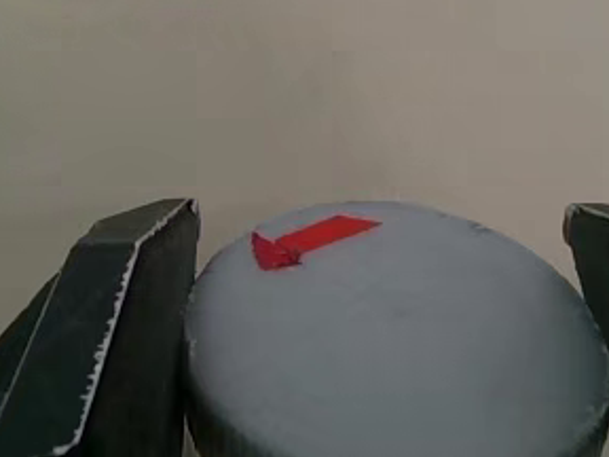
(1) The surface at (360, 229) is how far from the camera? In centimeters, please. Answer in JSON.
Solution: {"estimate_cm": 9.9}
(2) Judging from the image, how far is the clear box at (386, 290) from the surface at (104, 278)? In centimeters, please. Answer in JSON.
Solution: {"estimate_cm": null}
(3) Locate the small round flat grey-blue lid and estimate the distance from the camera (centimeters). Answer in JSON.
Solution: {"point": [394, 375], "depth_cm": 8.2}
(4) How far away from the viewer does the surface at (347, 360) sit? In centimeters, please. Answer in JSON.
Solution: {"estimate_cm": 8.3}
